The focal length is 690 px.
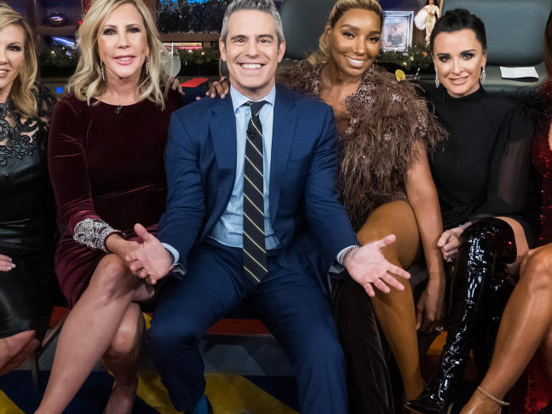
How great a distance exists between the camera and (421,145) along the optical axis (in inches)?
82.5

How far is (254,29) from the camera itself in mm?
1933

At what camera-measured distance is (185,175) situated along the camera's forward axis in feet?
6.44

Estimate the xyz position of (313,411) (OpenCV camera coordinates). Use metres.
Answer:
(0.09, 0.50, 1.70)

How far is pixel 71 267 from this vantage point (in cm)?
198

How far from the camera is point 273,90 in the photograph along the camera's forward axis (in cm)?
201

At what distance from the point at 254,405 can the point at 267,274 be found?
1.77ft

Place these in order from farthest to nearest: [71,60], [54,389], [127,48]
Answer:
[71,60] → [127,48] → [54,389]

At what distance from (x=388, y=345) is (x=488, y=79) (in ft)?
8.64

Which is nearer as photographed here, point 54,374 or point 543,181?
point 54,374

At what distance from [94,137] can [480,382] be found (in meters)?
1.30

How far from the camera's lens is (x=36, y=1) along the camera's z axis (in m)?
5.87

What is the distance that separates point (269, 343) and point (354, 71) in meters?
1.02

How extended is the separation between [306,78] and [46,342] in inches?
49.1

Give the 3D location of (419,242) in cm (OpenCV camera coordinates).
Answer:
(44, 11, 210)

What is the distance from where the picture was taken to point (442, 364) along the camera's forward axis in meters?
1.82

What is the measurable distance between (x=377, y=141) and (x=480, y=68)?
411 millimetres

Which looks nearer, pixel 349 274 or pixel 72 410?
pixel 349 274

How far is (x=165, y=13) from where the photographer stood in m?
5.80

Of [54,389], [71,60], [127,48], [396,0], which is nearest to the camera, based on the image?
[54,389]

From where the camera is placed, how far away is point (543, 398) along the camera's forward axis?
2.04m

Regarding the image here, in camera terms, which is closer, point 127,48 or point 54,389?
point 54,389

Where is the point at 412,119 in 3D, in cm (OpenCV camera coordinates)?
(41, -26, 209)
